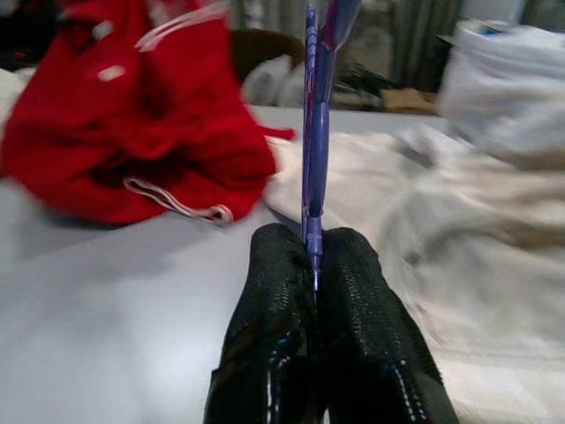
**Relative to the camera, is the red shirt seen at (x=140, y=132) nearer than pixel (x=100, y=320)?**
No

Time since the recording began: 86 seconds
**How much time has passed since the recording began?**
86 seconds

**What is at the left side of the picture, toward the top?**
It is a crumpled red cloth garment with white trim.

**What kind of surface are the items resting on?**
They are resting on a smooth, light grey or white tabletop.

**Camera distance of pixel (x=13, y=249)? (in cm) A rough figure will do. Just the number.**
32

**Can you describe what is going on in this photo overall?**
A gripper with two dark, fabric-like fingers reaches in from the bottom of the view over a pale table. A bunched-up red cloth item with white trim lies on the left, and whitish cloth is spread and piled on the right. The background is cluttered and blurry.

**Can you tell how far pixel (x=538, y=35) is from the camera? (in cm) A rough figure will do. Just the number.**
33

